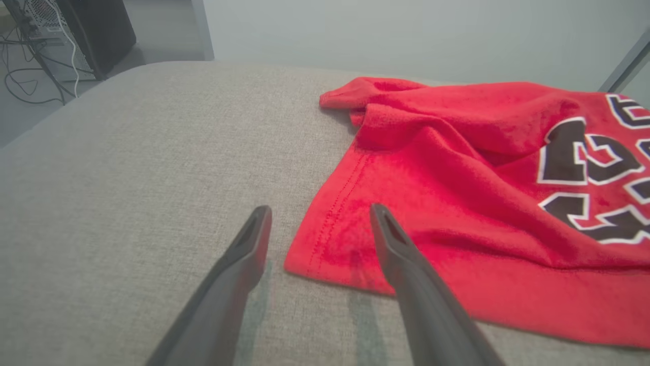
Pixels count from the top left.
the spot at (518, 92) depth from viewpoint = 7.0 in
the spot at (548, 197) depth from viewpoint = 6.0 in
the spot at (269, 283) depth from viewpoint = 4.8 in
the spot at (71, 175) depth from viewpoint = 6.4 in
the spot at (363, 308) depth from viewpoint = 4.6 in
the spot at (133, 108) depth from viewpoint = 8.7 in
